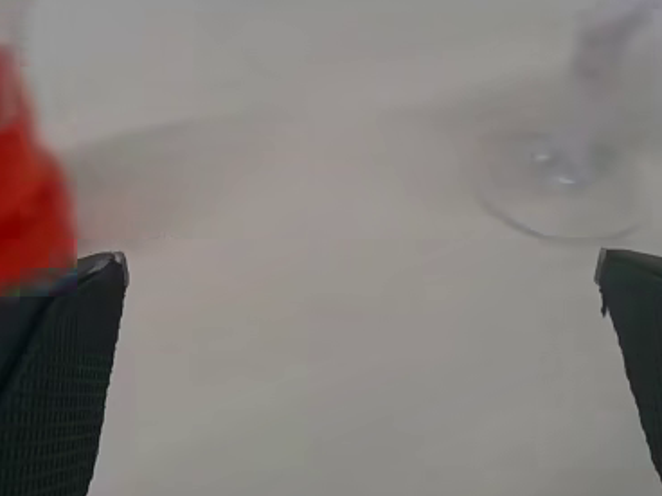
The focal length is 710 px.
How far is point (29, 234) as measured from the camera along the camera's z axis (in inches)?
8.59

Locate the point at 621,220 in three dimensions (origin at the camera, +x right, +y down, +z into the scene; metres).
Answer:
(0.112, -0.011, 0.278)

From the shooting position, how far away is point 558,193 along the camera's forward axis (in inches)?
11.29

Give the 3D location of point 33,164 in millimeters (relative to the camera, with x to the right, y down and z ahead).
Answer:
(-92, -26, 216)

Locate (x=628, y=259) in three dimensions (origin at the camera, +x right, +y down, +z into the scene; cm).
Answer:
(4.1, 0.2, 9.9)

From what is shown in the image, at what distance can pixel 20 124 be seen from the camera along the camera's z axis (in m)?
0.207

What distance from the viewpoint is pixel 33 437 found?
70 mm

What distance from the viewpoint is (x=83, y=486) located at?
8.4cm

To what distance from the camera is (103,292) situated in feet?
0.305

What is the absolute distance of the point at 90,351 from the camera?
8.7 centimetres

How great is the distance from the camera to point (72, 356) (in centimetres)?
8.1

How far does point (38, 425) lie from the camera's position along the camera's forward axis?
7.2cm
